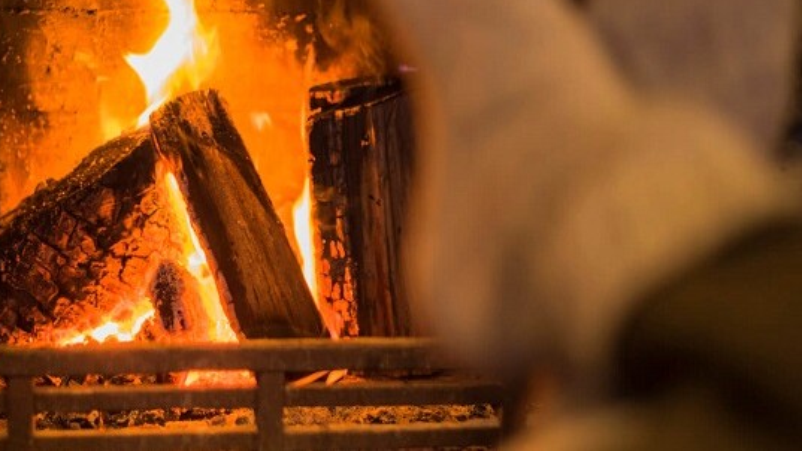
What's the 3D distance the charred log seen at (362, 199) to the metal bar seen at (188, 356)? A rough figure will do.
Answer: approx. 0.2 meters
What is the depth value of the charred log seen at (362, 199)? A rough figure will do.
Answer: approx. 1.4 meters
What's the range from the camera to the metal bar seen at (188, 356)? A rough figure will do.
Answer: approx. 1.3 meters
